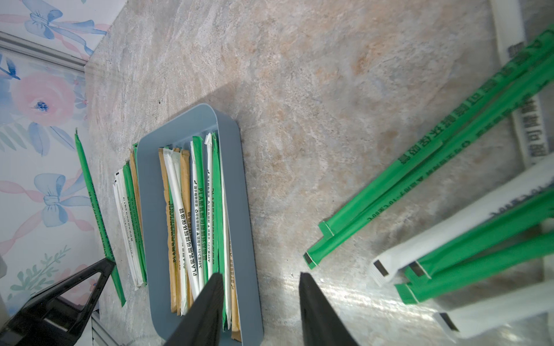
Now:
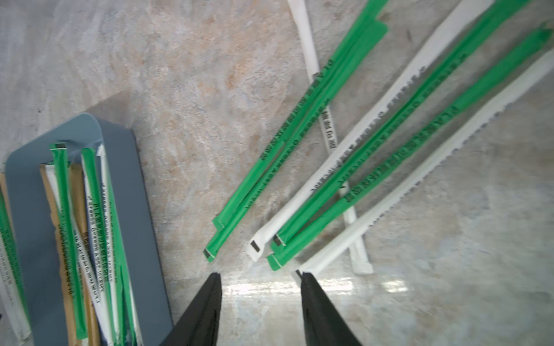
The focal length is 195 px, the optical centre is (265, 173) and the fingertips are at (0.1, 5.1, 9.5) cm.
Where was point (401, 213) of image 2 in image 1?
out of view
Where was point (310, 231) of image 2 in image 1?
[477, 269]
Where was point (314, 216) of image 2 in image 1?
[488, 251]
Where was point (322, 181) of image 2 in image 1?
[514, 203]
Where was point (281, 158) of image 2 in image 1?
[436, 163]
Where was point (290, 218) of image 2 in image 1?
[445, 244]
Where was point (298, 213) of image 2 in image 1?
[459, 240]
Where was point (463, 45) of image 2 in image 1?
out of view
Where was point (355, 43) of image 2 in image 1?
out of view
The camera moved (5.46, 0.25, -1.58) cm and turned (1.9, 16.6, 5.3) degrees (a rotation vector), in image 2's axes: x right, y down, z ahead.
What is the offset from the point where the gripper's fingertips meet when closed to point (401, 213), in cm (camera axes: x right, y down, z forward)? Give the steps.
Same point in image 1: out of view, so can't triangulate
Estimated depth ≈ 14.9 cm
Right of the camera ≈ 10.5 cm
Down from the camera ≈ 2.9 cm
Offset = (right, down, depth) − fingertips = (10.5, 2.9, 14.9) − (0.1, 5.1, 9.5) = (10.4, -2.2, 5.4) cm
Would closing now pinch that exact spot? no
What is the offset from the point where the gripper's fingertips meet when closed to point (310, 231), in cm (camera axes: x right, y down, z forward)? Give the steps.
Same point in image 1: (477, 269)
Lens distortion: small
Without the rotation = (477, 269) rotated by (-1.9, -16.6, -5.3) degrees = (389, 241)
Shift in x = 389 − 310 = 79 px
Pixels from centre = 389 − 265 = 124 px
Depth = (focal length × move right − pixels from centre × move ahead) ÷ shift = (195 × 5.46 − 124 × (-1.58)) ÷ 79 = (1064.7 − (-195.92)) ÷ 79 = 1260.62 ÷ 79 = 16.0 cm
Right of the camera ≈ 3.7 cm
Down from the camera ≈ 4.5 cm
Offset = (right, down, depth) − fingertips = (3.7, 4.5, 16.0) − (0.1, 5.1, 9.5) = (3.6, -0.6, 6.5) cm
Would closing now pinch that exact spot? no
